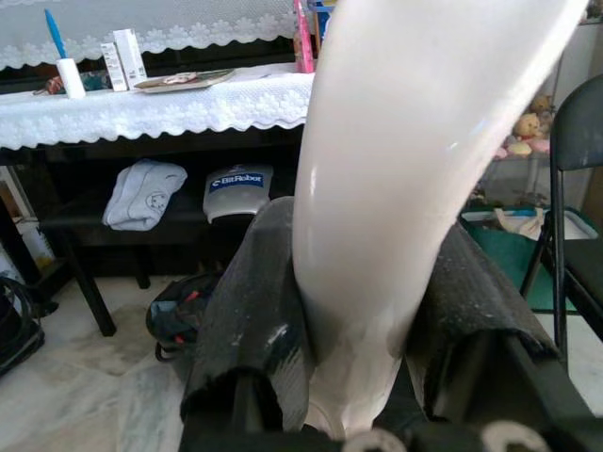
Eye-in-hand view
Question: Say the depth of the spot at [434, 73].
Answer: Around 0.063 metres

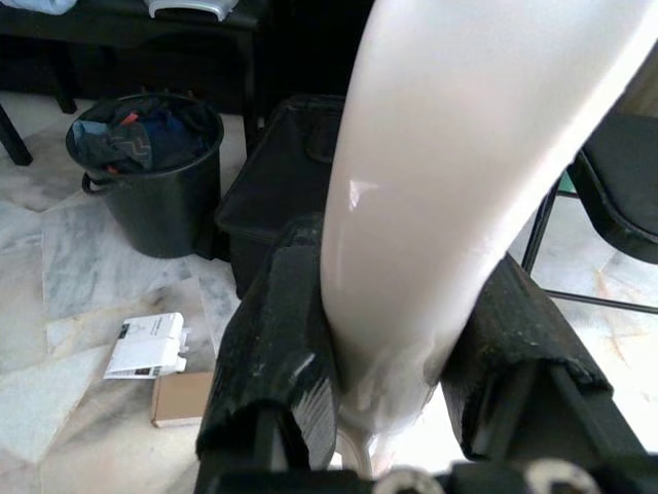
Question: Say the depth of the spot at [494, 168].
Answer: Around 0.069 metres

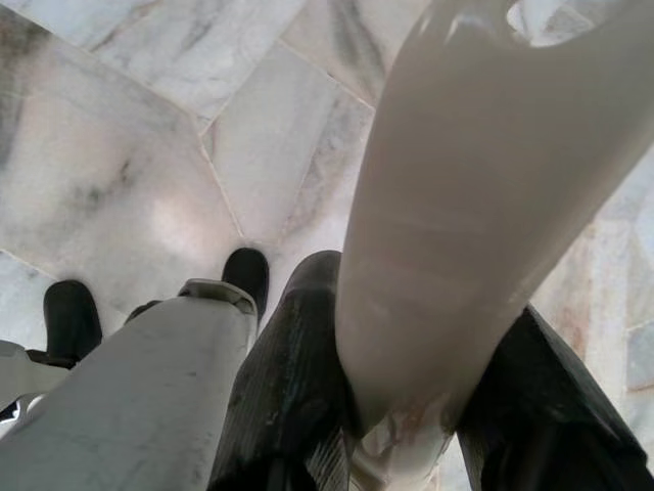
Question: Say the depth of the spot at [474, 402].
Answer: Around 0.062 metres

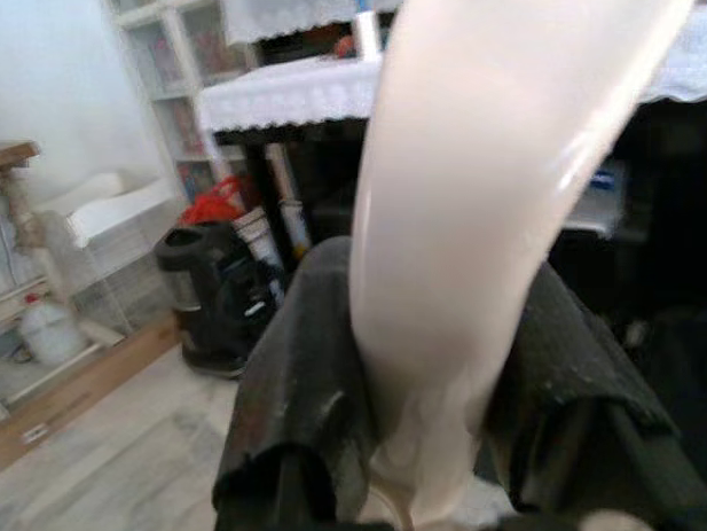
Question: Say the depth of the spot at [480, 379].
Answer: Around 0.062 metres

